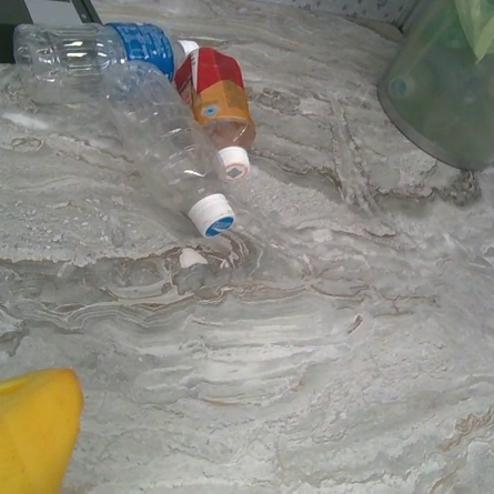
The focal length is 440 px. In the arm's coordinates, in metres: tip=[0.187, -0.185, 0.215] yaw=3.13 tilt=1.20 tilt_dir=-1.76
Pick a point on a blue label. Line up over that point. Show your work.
Blue label: pixel (145, 41)
Spot straight below the gripper: below the image
Error right in the image ≈ -0.086 m
Error up in the image ≈ 0.341 m
Image right, in the arm's axes = (cos(yaw), sin(yaw)) = (cos(3.13), sin(3.13)) = (-1.000, 0.012)
Image up, in the arm's axes = (-sin(yaw), cos(yaw)) = (-0.012, -1.000)
Move = error right · image right + error up · image up = -0.086 · (-1.000, 0.012) + 0.341 · (-0.012, -1.000) = (0.082, -0.342) m
Target = tip + move = (0.187, -0.185) + (0.082, -0.342) = (0.269, -0.527) m
Distance to move = √(0.082² + (-0.342)²) = 0.352 m
Lined up already (within 0.02 m)? 0.352 ≥ 0.02, so no
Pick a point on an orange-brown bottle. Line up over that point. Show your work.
Orange-brown bottle: pixel (210, 80)
Spot straight below the gripper: below the image
Error right in the image ≈ -0.024 m
Error up in the image ≈ 0.324 m
Image right, in the arm's axes = (cos(yaw), sin(yaw)) = (cos(3.13), sin(3.13)) = (-1.000, 0.012)
Image up, in the arm's axes = (-sin(yaw), cos(yaw)) = (-0.012, -1.000)
Move = error right · image right + error up · image up = -0.024 · (-1.000, 0.012) + 0.324 · (-0.012, -1.000) = (0.020, -0.324) m
Target = tip + move = (0.187, -0.185) + (0.020, -0.324) = (0.207, -0.509) m
Distance to move = √(0.020² + (-0.324)²) = 0.325 m
Lined up already (within 0.02 m)? 0.325 ≥ 0.02, so no
